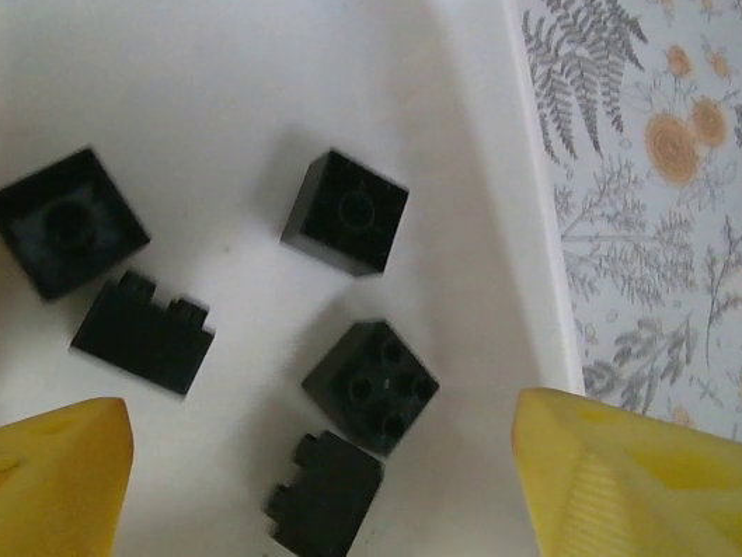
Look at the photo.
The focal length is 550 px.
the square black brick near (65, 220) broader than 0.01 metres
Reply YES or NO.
YES

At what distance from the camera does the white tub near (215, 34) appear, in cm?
In camera coordinates, the white tub near (215, 34) has a depth of 19.5 centimetres.

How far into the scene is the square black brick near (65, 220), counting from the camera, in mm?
The square black brick near (65, 220) lies at roughly 145 millimetres from the camera.

